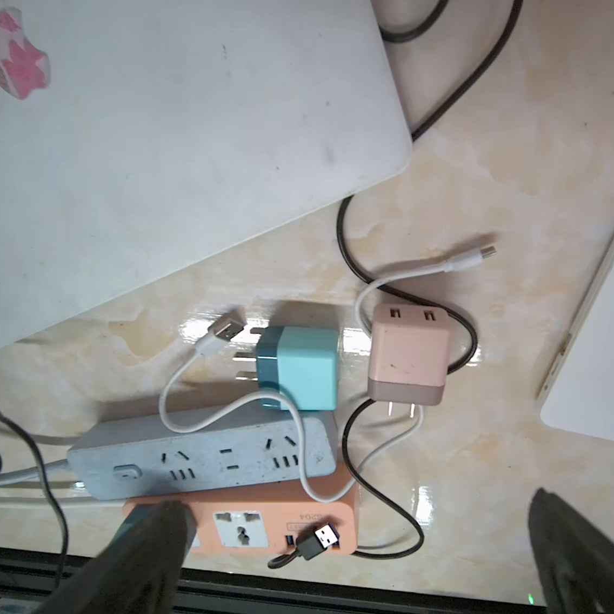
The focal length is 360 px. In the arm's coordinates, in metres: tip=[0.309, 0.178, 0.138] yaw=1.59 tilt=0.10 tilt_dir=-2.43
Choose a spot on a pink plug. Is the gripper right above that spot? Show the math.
Pink plug: at (406, 352)
Spot straight below the gripper: (373, 338)
Error right in the picture ≈ 0.018 m
Error up in the picture ≈ -0.007 m
Picture right, in the arm's axes = (cos(yaw), sin(yaw)) = (cos(1.59), sin(1.59)) = (-0.019, 1.000)
Picture up, in the arm's axes = (-sin(yaw), cos(yaw)) = (-1.000, -0.019)
Move = error right * picture right + error up * picture up = 0.018 * (-0.019, 1.000) + (-0.007) * (-1.000, -0.019) = (0.007, 0.018) m
New position = tip + move = (0.309, 0.178) + (0.007, 0.018) = (0.316, 0.196) m
Distance to move = sqrt(0.007^2 + 0.018^2) = 0.019 m
Lined up (within 0.02 m)? 0.019 < 0.02, so yes
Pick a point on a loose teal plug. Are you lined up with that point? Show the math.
Loose teal plug: at (299, 368)
Spot straight below the gripper: (373, 338)
Error right in the picture ≈ -0.040 m
Error up in the picture ≈ -0.019 m
Picture right, in the arm's axes = (cos(yaw), sin(yaw)) = (cos(1.59), sin(1.59)) = (-0.019, 1.000)
Picture up, in the arm's axes = (-sin(yaw), cos(yaw)) = (-1.000, -0.019)
Move = error right * picture right + error up * picture up = -0.040 * (-0.019, 1.000) + (-0.019) * (-1.000, -0.019) = (0.020, -0.040) m
New position = tip + move = (0.309, 0.178) + (0.020, -0.040) = (0.329, 0.138) m
Distance to move = sqrt(0.020^2 + (-0.040)^2) = 0.045 m
Lined up (within 0.02 m)? 0.045 >= 0.02, so no
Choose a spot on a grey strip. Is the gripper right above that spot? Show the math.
Grey strip: at (209, 455)
Spot straight below the gripper: (373, 338)
Error right in the picture ≈ -0.102 m
Error up in the picture ≈ -0.080 m
Picture right, in the arm's axes = (cos(yaw), sin(yaw)) = (cos(1.59), sin(1.59)) = (-0.019, 1.000)
Picture up, in the arm's axes = (-sin(yaw), cos(yaw)) = (-1.000, -0.019)
Move = error right * picture right + error up * picture up = -0.102 * (-0.019, 1.000) + (-0.080) * (-1.000, -0.019) = (0.082, -0.100) m
New position = tip + move = (0.309, 0.178) + (0.082, -0.100) = (0.391, 0.078) m
Distance to move = sqrt(0.082^2 + (-0.100)^2) = 0.129 m
Lined up (within 0.02 m)? 0.129 >= 0.02, so no
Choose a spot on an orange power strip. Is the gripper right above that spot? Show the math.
Orange power strip: at (275, 504)
Spot straight below the gripper: (373, 338)
Error right in the picture ≈ -0.061 m
Error up in the picture ≈ -0.114 m
Picture right, in the arm's axes = (cos(yaw), sin(yaw)) = (cos(1.59), sin(1.59)) = (-0.019, 1.000)
Picture up, in the arm's axes = (-sin(yaw), cos(yaw)) = (-1.000, -0.019)
Move = error right * picture right + error up * picture up = -0.061 * (-0.019, 1.000) + (-0.114) * (-1.000, -0.019) = (0.115, -0.059) m
New position = tip + move = (0.309, 0.178) + (0.115, -0.059) = (0.424, 0.119) m
Distance to move = sqrt(0.115^2 + (-0.059)^2) = 0.129 m
Lined up (within 0.02 m)? 0.129 >= 0.02, so no
